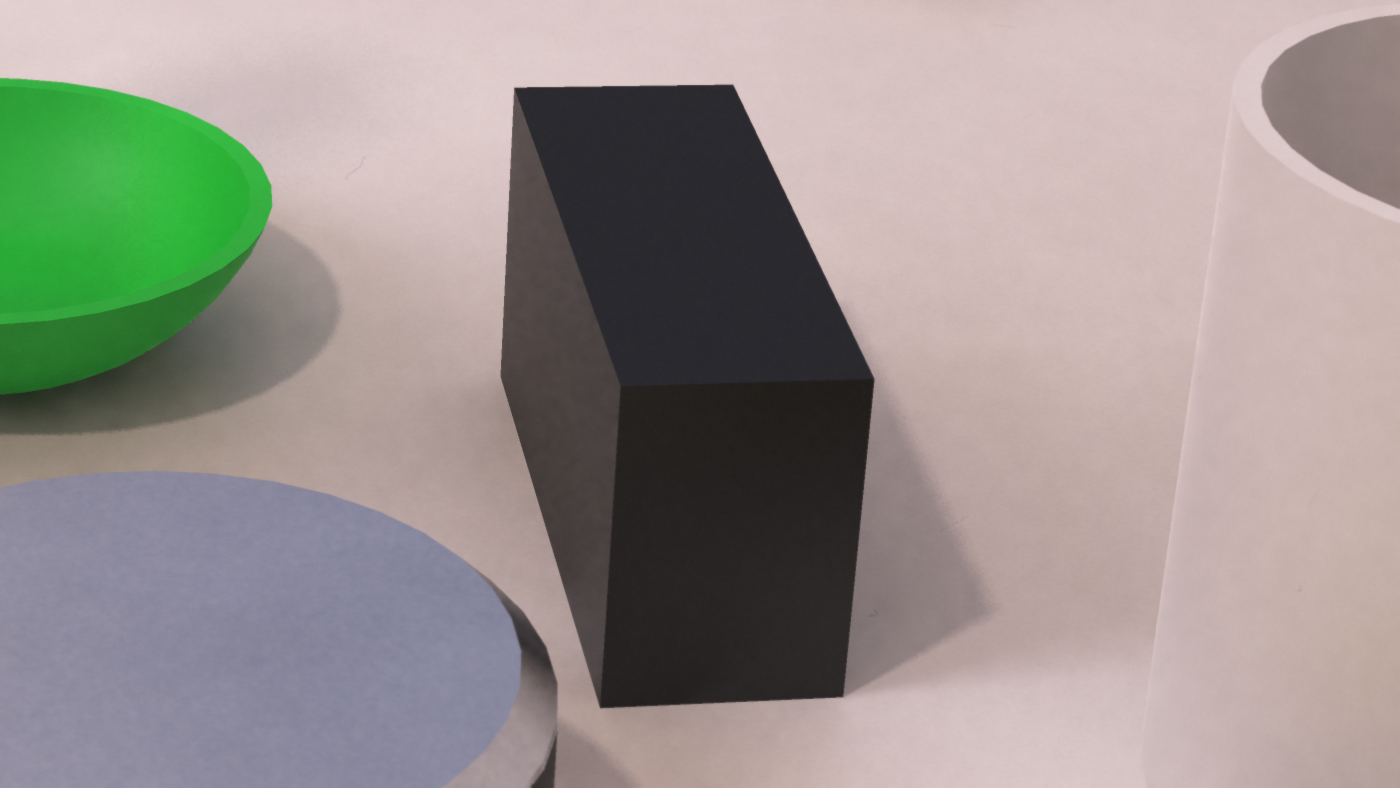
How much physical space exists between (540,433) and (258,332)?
0.060 meters

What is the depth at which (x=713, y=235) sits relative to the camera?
475 millimetres

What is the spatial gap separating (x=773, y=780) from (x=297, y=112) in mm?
196

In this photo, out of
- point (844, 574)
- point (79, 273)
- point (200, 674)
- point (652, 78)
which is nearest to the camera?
point (200, 674)

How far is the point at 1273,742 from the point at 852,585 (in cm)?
5.8

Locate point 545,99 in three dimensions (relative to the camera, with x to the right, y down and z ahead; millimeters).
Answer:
(-20, -39, 509)

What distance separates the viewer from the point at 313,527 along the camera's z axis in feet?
1.386

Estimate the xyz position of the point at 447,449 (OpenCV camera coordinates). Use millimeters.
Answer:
(-34, 7, 513)

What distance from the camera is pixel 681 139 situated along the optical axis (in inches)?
19.71

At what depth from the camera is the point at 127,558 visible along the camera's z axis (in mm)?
414

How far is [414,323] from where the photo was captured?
1.787 ft

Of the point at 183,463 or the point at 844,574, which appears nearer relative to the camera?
the point at 844,574

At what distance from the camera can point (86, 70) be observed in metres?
0.616

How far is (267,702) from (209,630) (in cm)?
1.5

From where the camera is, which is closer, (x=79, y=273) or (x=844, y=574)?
(x=844, y=574)

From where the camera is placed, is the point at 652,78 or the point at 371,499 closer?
the point at 371,499

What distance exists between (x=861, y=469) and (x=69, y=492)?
0.301 feet

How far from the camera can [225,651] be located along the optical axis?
0.399 metres

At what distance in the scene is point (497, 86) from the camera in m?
0.621

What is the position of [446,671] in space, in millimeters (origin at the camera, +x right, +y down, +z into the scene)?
(-26, 29, 398)

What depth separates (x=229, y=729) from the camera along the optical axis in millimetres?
386

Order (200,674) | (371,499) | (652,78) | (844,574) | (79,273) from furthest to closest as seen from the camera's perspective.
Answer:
(652,78), (79,273), (371,499), (844,574), (200,674)

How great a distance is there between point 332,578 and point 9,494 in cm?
3.9
